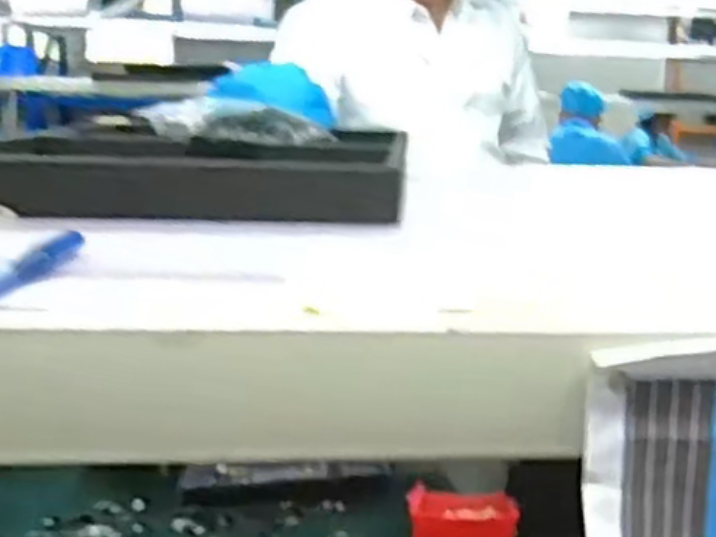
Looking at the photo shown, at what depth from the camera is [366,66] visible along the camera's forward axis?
69.20 inches

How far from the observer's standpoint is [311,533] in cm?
122.5

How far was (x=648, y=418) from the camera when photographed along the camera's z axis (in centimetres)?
34.8

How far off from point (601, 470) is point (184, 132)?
662mm

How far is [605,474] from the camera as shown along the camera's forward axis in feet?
1.163

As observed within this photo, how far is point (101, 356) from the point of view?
0.359 metres

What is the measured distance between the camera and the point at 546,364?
13.64 inches

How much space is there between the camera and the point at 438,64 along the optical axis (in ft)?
5.922

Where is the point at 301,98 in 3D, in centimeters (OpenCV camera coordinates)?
(-7.6, -24.7, 142.2)

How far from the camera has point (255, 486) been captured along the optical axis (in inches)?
52.73

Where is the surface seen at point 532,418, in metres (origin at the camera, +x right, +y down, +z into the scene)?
(0.065, 0.055, 0.349)

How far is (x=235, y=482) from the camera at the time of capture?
1.352 m

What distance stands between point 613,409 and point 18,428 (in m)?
0.207

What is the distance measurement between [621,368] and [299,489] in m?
1.035

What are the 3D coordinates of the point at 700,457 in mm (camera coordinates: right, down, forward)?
(131, 73, 354)
